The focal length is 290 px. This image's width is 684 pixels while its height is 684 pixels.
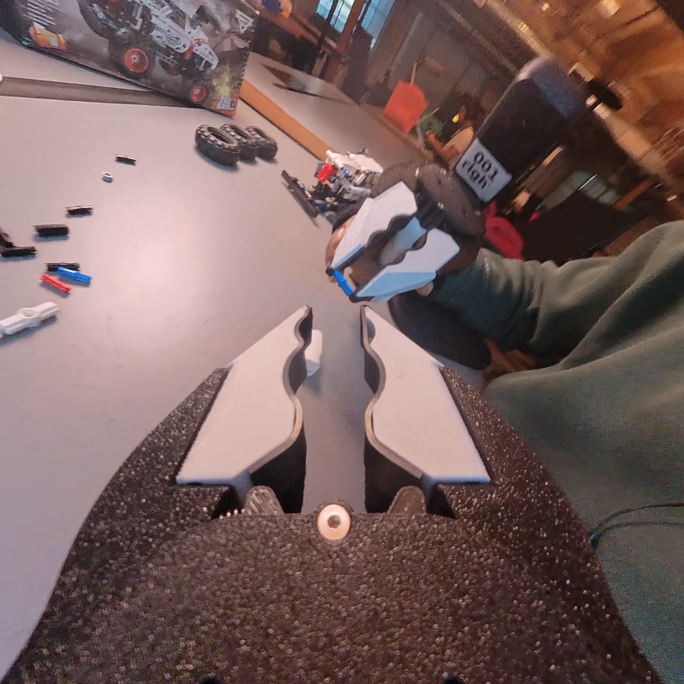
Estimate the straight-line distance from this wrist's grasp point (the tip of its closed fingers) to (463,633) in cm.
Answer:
12.6

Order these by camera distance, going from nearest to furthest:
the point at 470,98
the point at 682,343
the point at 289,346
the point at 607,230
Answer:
the point at 289,346 < the point at 682,343 < the point at 607,230 < the point at 470,98

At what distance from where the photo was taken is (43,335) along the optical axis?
15.7 cm

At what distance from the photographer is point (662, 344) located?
0.233 m

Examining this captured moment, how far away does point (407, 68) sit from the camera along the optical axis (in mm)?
4347

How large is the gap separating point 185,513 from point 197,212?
31.5 centimetres

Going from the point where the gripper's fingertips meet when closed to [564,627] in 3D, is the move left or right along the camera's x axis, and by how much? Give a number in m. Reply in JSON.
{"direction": "right", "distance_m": 0.031}

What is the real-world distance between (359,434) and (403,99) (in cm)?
322.1

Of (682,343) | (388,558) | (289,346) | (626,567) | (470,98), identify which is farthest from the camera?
(470,98)

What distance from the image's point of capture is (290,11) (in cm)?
294.7

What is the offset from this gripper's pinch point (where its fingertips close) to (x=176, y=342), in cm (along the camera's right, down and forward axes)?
(-11.3, 1.5, 4.4)

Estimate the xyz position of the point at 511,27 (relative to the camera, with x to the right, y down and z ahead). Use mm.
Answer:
(2471, -4581, 4177)

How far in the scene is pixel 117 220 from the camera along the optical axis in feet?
0.769

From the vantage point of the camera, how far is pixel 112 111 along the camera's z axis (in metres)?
0.327

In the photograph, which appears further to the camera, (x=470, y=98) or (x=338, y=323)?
(x=470, y=98)

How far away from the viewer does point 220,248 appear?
0.280 meters

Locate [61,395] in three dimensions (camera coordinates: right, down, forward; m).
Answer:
(-0.142, 0.027, 0.145)

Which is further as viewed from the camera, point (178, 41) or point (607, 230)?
point (607, 230)

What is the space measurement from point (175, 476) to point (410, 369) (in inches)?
2.79

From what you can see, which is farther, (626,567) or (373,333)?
(626,567)

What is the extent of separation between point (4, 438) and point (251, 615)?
0.520ft

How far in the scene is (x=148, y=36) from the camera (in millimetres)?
366

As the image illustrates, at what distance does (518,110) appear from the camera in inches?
7.07

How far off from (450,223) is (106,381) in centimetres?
24.7

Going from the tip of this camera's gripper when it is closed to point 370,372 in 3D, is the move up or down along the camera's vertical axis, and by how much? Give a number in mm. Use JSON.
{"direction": "down", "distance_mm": 27}

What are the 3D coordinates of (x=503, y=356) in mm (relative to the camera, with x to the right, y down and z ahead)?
(256, 22, 454)

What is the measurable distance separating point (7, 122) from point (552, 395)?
53.3 cm
